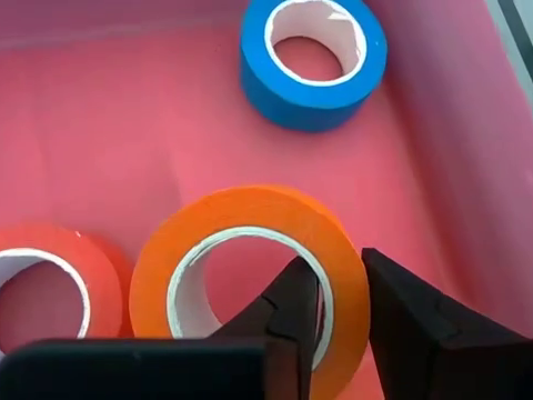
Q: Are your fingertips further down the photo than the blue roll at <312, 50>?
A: yes
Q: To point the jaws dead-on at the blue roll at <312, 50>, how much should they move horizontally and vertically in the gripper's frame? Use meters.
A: left 0.006 m, then up 0.064 m
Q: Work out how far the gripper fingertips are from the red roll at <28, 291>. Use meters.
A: 0.117 m
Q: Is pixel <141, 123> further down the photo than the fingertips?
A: no
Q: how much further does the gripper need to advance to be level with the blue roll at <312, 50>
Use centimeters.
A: 9.8 cm
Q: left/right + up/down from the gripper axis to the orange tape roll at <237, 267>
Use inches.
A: left 1.5 in, then down 0.9 in
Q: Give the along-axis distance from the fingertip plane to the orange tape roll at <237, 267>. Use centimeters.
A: 3.5 cm
